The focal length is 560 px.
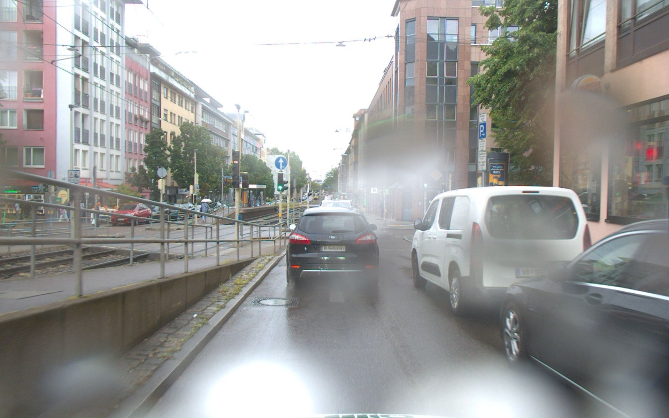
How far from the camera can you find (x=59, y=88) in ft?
147

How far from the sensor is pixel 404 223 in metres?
42.6

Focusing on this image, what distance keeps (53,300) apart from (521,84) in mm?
22833

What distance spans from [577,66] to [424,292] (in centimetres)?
695

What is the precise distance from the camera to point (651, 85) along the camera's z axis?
32.9 feet

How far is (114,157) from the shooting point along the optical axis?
5460 cm

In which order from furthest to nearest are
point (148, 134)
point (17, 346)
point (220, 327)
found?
point (148, 134) > point (220, 327) > point (17, 346)

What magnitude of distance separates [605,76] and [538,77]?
38.7ft

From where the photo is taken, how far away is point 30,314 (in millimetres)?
3628

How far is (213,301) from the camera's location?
818 cm

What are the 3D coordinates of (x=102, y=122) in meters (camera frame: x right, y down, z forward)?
(-21.86, -7.26, 51.70)

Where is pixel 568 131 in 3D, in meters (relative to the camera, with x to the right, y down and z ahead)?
(5.57, -1.74, 13.74)

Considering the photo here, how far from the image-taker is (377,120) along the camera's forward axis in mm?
67064

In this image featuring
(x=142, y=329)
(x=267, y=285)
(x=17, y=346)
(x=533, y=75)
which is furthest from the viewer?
(x=533, y=75)

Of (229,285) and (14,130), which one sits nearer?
(229,285)

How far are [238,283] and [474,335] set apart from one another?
14.9 ft

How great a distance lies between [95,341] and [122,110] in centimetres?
5620

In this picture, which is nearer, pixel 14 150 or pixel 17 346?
pixel 17 346

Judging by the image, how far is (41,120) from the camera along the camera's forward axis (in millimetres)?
45340

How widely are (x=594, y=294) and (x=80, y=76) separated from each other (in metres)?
50.2

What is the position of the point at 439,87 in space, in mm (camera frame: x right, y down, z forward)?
(8059, -9102, 45506)

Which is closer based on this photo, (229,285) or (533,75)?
(229,285)

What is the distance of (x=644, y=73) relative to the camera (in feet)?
33.7
